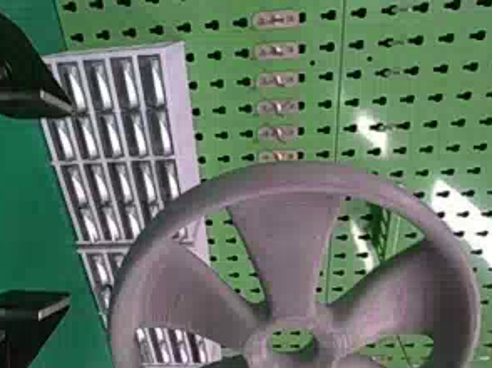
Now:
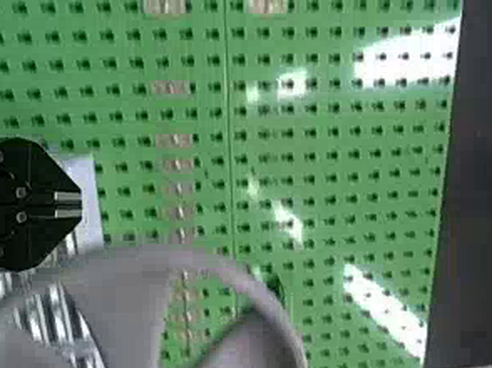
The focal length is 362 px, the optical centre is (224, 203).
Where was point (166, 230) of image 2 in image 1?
[261, 126]
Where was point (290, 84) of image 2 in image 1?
out of view
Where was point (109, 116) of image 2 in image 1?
out of view
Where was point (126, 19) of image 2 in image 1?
out of view
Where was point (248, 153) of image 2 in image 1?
[365, 35]
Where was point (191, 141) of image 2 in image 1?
[296, 22]
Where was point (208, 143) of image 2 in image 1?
[317, 23]
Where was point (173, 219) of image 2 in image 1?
[270, 115]
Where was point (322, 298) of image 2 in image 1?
hidden
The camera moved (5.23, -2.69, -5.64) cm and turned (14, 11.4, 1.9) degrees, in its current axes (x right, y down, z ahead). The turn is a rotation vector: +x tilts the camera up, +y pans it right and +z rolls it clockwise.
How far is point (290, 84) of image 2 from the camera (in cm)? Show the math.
Same point in image 1: out of view, so can't triangulate
Depth by eye ≈ 75.0 cm
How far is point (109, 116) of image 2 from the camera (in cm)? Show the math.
Same point in image 1: out of view, so can't triangulate
Depth by eye ≈ 70.5 cm
